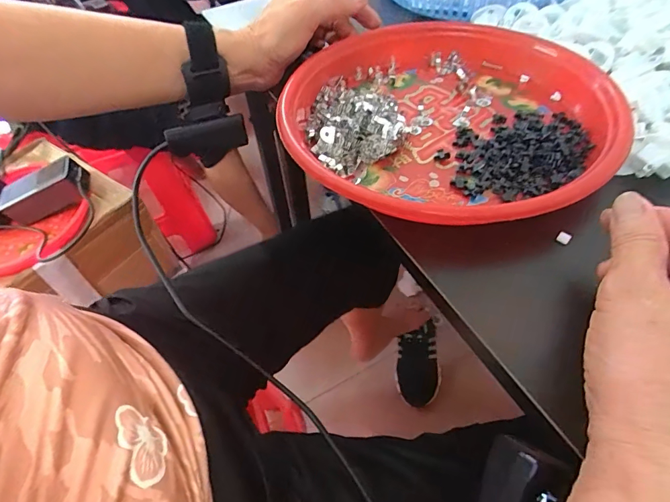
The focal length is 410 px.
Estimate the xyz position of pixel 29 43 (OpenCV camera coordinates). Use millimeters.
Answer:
(-205, -139, 277)

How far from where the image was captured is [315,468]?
351 mm

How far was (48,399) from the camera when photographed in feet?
0.627

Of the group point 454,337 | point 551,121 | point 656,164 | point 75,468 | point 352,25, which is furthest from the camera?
point 454,337

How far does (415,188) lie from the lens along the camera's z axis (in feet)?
0.928

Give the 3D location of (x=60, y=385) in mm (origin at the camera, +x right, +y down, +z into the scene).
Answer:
(-131, 64, 198)

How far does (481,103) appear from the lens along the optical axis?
0.337 meters

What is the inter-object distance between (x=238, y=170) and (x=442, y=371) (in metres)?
0.646

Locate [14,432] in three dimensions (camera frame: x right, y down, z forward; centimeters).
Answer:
(-13.6, 7.7, 17.5)

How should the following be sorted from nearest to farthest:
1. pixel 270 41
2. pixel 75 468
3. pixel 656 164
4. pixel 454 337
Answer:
pixel 75 468 < pixel 656 164 < pixel 270 41 < pixel 454 337

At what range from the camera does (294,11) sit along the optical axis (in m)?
0.340

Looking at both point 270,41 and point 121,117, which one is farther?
point 121,117

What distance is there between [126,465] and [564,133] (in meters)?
0.335

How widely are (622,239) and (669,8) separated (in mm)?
258

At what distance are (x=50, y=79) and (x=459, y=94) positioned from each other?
31.0 centimetres

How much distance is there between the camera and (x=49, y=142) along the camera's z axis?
0.803 m

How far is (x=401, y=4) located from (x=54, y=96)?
0.356 meters

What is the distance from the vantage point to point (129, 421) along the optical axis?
0.692 ft

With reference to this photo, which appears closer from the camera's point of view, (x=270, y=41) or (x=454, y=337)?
(x=270, y=41)

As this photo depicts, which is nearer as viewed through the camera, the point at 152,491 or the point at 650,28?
the point at 152,491

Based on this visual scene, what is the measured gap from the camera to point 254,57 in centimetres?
34.4

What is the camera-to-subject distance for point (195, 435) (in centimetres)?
24.7

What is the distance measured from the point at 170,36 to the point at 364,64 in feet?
0.544
